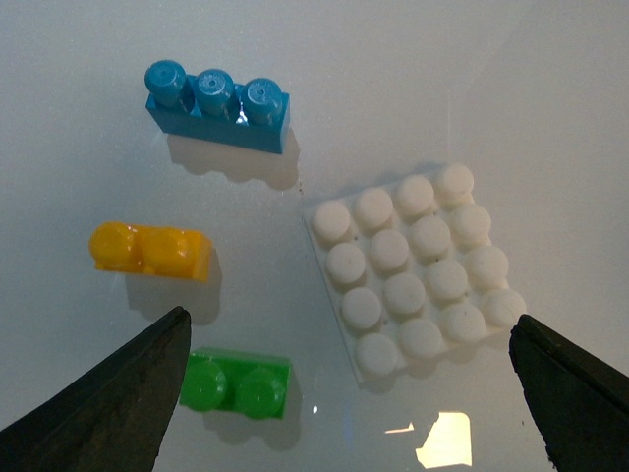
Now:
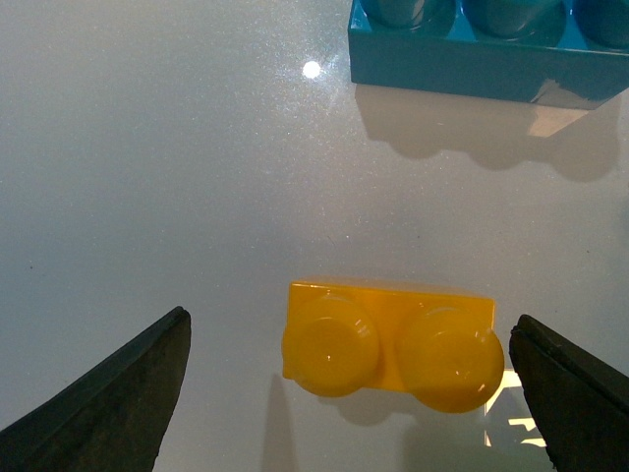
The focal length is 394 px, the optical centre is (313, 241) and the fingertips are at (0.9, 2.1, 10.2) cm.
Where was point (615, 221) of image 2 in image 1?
[295, 211]
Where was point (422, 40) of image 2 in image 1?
[180, 114]
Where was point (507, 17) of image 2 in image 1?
[214, 107]
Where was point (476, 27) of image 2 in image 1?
[202, 110]
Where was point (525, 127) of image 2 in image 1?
[251, 160]
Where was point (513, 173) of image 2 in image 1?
[246, 185]
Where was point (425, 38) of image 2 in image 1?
[180, 114]
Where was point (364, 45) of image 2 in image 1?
[157, 115]
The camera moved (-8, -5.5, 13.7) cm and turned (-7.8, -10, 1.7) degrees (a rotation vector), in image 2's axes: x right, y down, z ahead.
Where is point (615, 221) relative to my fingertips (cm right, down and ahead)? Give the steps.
Same point in image 1: (295, 211)
Lens distortion: small
Corrected for the turn = (295, 211) rotated by (7.8, 10, -1.7) degrees = (363, 155)
Shift in x = 363 - 615 = -252 px
Pixels from centre = 363 - 313 = 50 px
Depth = (focal length * move right - pixels from centre * move ahead) / shift = (394 * (-8) - 50 * 13.7) / (-252) = (-3152 - 685) / (-252) = -3837 / (-252) = 15.2 cm
Right of the camera: about 11.8 cm
Down from the camera: about -0.8 cm
Offset = (right, down, depth) - fingertips = (11.8, -0.8, 15.2) - (0.9, 2.1, 10.2) = (10.9, -2.9, 5.0) cm
Between the fingers? no
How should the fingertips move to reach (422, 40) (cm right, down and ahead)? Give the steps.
Same point in image 1: (180, 114)
Lens distortion: small
Corrected for the turn = (180, 114) rotated by (7.8, 10, -1.7) degrees = (244, 62)
Shift in x = 244 - 422 = -178 px
Pixels from centre = 244 - 313 = -69 px
Depth = (focal length * move right - pixels from centre * move ahead) / shift = (394 * (-8) - (-69) * 13.7) / (-178) = (-3152 - (-945.3)) / (-178) = -2206.7 / (-178) = 12.4 cm
Right of the camera = (x - centre x) * depth / focal length = (422 - 313) * 12.4 / 394 = 3.4 cm
Down from the camera = (y - centre y) * depth / focal length = (40 - 241) * 12.4 / 394 = -6.3 cm
Offset = (right, down, depth) - fingertips = (3.4, -6.3, 12.4) - (0.9, 2.1, 10.2) = (2.5, -8.4, 2.2) cm
Between the fingers? no
